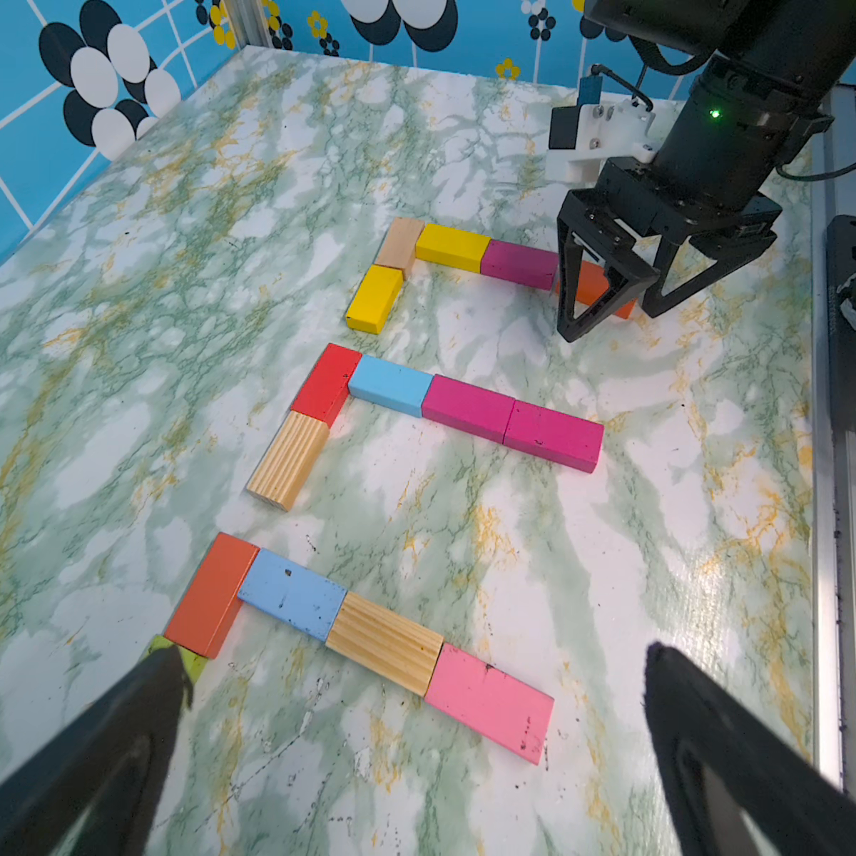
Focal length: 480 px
How far do the fingertips need to slide left or right to match up with the plain wood block at pixel 374,637?

0.6 inches left

Quick one: depth of the magenta block at pixel 563,438?

12.4 inches

the yellow block at pixel 383,280 less than 7.9 inches from the end effector fingertips

No

